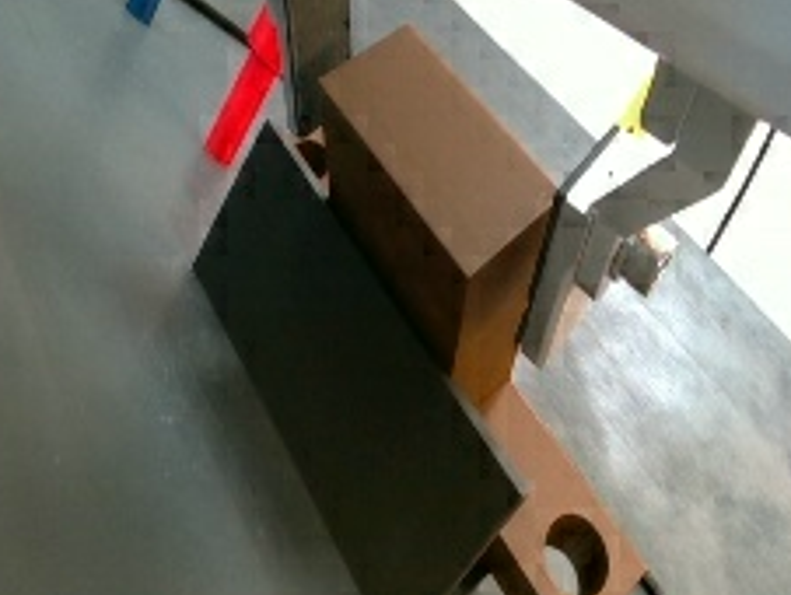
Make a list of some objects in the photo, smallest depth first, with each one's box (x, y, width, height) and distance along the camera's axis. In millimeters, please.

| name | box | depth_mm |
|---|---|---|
| brown block with hole | [322, 28, 231, 374] | 126 |
| red plastic peg | [206, 7, 78, 157] | 263 |

